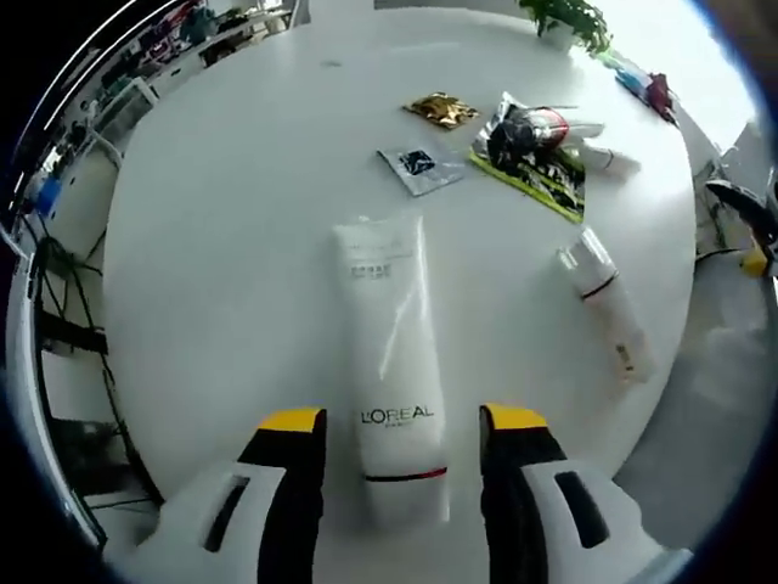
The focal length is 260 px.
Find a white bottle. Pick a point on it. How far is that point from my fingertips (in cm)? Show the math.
Where the fingertips would meet: at (389, 391), depth ≈ 12.4 cm
White bottle: at (398, 396), depth ≈ 11.6 cm
Forward = object depth - fingertip depth = 11.6 - 12.4 = -0.8 cm
Right of the fingertips ≈ 0.4 cm
Down from the fingertips ≈ -0.1 cm
Straight-line distance = √(forward² + right² + down²) = √((-0.8)² + 0.4² + (-0.1)²) = 0.9 cm
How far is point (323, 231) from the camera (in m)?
0.173
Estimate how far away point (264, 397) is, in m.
0.138
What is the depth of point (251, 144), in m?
0.213
